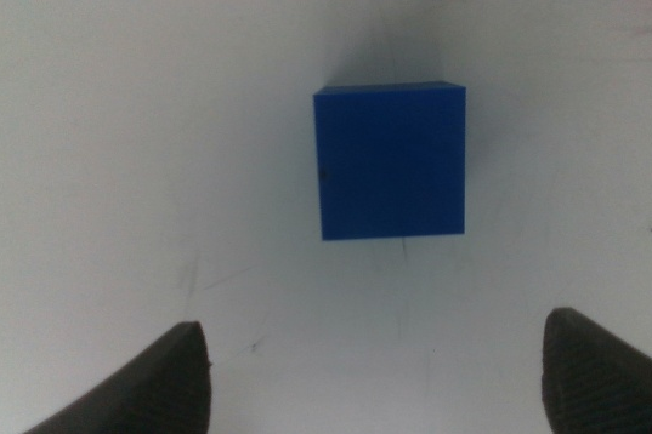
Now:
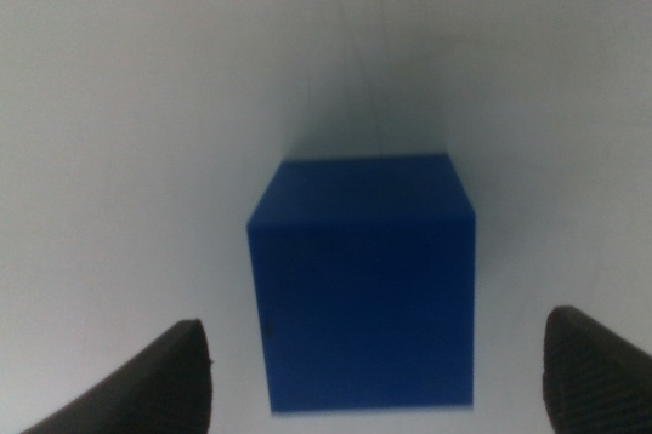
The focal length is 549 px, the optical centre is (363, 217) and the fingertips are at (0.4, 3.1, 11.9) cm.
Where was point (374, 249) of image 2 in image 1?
[396, 114]
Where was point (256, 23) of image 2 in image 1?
out of view
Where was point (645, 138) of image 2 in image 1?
[585, 70]
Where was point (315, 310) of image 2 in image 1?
[356, 158]
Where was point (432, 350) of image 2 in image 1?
[436, 190]
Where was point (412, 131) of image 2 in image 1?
[418, 65]
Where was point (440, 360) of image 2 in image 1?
[441, 198]
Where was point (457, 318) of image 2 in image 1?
[452, 167]
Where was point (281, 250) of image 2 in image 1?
[334, 114]
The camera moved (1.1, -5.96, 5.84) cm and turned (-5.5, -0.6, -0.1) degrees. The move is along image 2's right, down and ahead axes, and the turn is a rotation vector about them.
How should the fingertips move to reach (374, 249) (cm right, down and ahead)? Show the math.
Match in image 1: (396, 114)
Lens distortion: small
With the camera's turn undone = (396, 114) rotated by (5.5, 0.6, 0.1) degrees = (403, 58)
Disparity in y = 58 - 249 = -191 px
Pixels from centre = 58 - 217 = -159 px
Depth = (focal length · move down - pixels from centre · move ahead) / disparity = (549 · (-5.96) - (-159) · 5.84) / (-191) = (-3272.04 - (-928.56)) / (-191) = -2343.48 / (-191) = 12.3 cm
Right of the camera = (x - centre x) · depth / focal length = (374 - 363) · 12.3 / 549 = 0.2 cm
Down from the camera = (y - centre y) · depth / focal length = (249 - 217) · 12.3 / 549 = 0.7 cm
Offset = (right, down, depth) - fingertips = (0.2, 0.7, 12.3) - (0.4, 3.1, 11.9) = (-0.2, -2.4, 0.4) cm
Between the fingers? no
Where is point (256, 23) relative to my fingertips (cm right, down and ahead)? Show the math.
Match in image 1: out of view, so can't triangulate
Depth by eye ≈ 15.5 cm
Right of the camera = (x - centre x) · depth / focal length = (256 - 363) · 15.5 / 549 = -3.0 cm
Down from the camera = (y - centre y) · depth / focal length = (23 - 217) · 15.5 / 549 = -5.5 cm
Offset = (right, down, depth) - fingertips = (-3.0, -5.5, 15.5) - (0.4, 3.1, 11.9) = (-3.4, -8.6, 3.6) cm
Between the fingers? no
